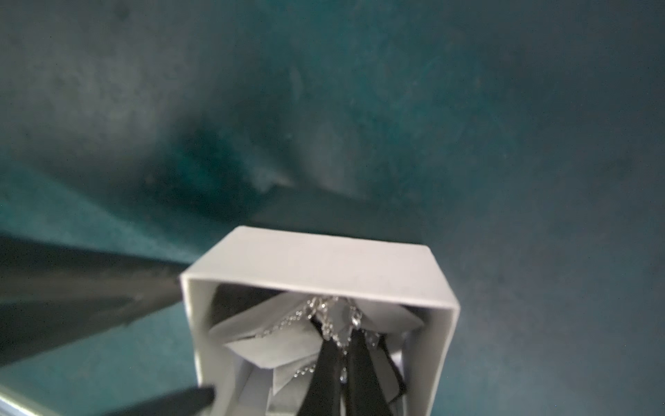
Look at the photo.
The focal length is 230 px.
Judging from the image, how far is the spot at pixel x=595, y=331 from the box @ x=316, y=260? 11.1 centimetres
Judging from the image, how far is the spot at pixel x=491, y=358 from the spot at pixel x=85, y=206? 18.4 centimetres
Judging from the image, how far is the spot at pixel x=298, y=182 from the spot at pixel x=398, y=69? 4.8 centimetres
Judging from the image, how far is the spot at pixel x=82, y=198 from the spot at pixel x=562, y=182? 18.5 centimetres
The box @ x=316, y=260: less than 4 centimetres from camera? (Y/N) N
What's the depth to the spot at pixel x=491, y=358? 9.8 centimetres
